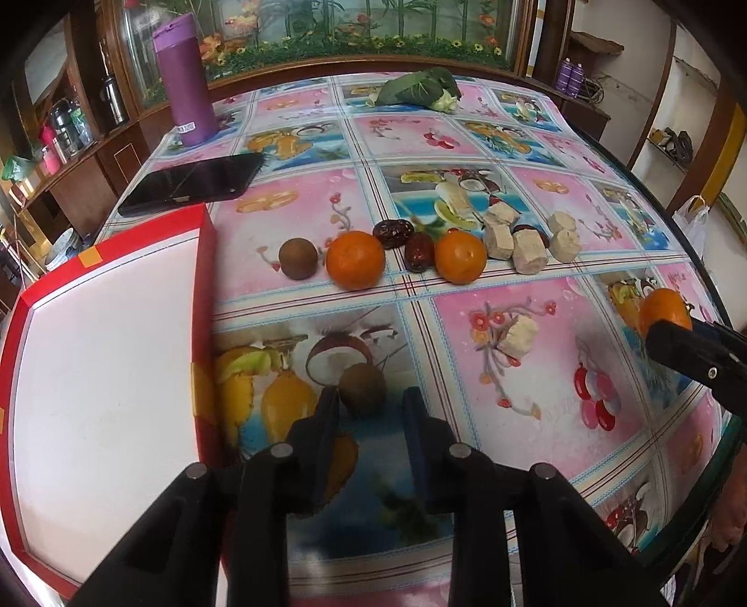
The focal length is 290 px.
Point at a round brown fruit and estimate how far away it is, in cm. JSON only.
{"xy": [299, 257], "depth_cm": 15.3}
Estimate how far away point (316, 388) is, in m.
0.14
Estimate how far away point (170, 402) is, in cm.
12.2
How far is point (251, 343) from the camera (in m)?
0.15
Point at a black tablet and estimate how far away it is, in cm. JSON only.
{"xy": [224, 178], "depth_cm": 22.0}
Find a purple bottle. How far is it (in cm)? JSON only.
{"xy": [198, 110], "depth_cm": 26.5}
